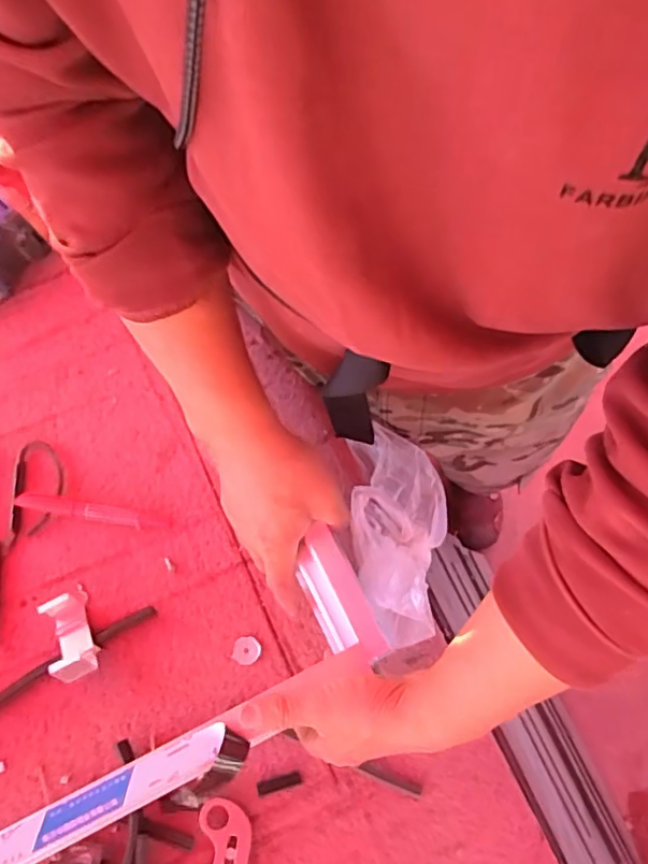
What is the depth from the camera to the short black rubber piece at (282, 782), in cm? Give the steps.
Edges: (256, 791), (303, 776)
Real size across the view ~ 3.9 cm
Apparent size = sqrt((303 - 256)**2 + (791 - 776)**2) = 49 px
Focal length ~ 620 px
Depth = focal length * real size / apparent size = 620 * 3.9 / 49 = 49.3 cm
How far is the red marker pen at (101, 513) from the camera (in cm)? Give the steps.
Edges: (14, 498), (170, 526)
Real size across the view ~ 14.5 cm
Apparent size = sqrt((170 - 14)**2 + (526 - 498)**2) = 158 px
Depth = focal length * real size / apparent size = 620 * 14.5 / 158 = 56.9 cm
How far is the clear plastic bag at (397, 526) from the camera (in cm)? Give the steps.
Edges: (390, 430), (390, 654)
Real size across the view ~ 19.4 cm
Apparent size = 654 - 430 = 224 px
Depth = focal length * real size / apparent size = 620 * 19.4 / 224 = 53.7 cm
